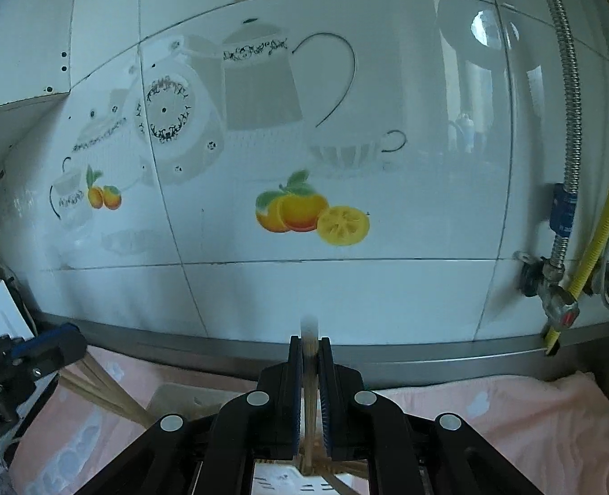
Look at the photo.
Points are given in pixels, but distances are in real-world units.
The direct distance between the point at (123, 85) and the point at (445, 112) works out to 30.1 centimeters.
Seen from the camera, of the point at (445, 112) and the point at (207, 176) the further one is the point at (207, 176).
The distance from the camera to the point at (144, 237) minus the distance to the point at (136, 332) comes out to -7.2 centimeters.
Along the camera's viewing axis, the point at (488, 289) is 24.0 centimeters out.
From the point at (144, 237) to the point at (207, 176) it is 11.4 centimeters.
